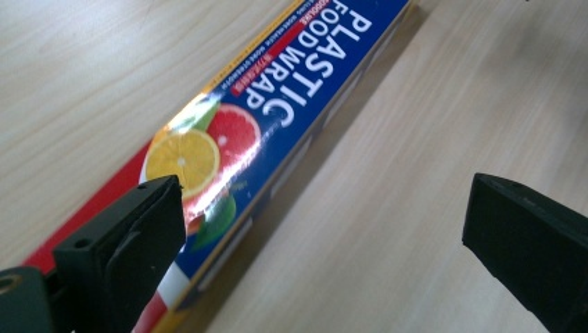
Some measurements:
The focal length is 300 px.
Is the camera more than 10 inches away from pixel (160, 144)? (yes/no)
no
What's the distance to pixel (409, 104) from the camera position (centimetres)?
20.9 centimetres
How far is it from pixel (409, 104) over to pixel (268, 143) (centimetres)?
12.5 centimetres
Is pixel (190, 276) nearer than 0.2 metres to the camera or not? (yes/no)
yes
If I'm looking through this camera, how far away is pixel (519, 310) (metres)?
0.166 metres
